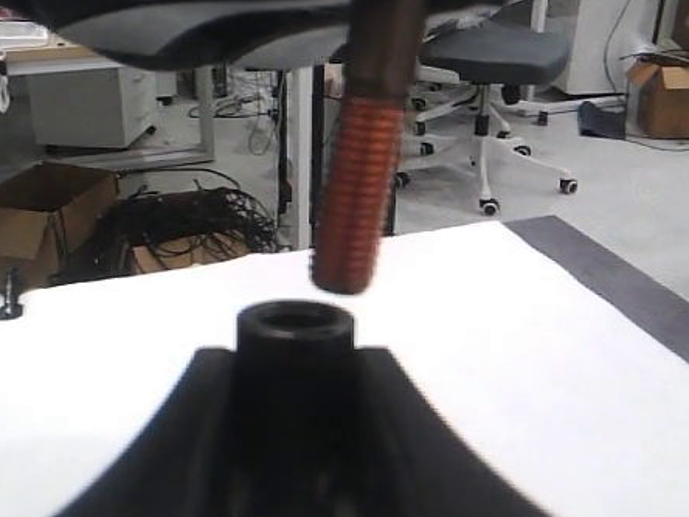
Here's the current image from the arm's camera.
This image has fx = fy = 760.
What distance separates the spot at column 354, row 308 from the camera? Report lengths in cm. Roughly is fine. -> 70
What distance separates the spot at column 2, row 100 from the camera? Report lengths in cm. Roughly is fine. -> 164
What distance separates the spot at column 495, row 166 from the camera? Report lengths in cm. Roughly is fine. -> 297
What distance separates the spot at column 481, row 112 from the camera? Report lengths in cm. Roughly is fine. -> 285
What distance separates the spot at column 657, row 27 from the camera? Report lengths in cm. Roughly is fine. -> 353
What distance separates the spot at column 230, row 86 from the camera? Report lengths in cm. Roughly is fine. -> 356
